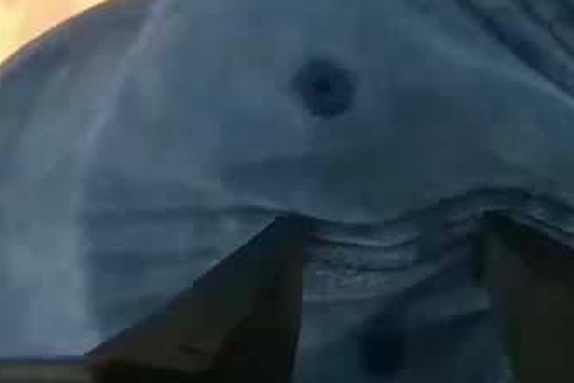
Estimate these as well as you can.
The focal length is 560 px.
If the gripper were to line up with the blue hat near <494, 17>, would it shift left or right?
right

